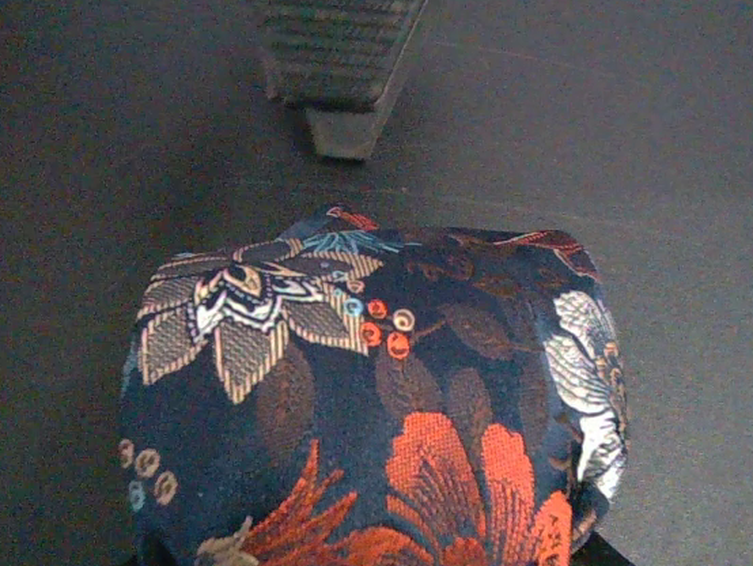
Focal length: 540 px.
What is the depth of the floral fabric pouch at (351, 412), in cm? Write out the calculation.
Real size ≈ 5.5 cm
Opposite edges: (121, 412), (625, 412)
Size in pixels = 625 - 121 = 504 px
Depth = focal length * real size / size in pixels = 540 * 5.5 / 504 = 5.9 cm
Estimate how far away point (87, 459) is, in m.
0.11
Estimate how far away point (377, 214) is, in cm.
14.8
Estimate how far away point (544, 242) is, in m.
0.08
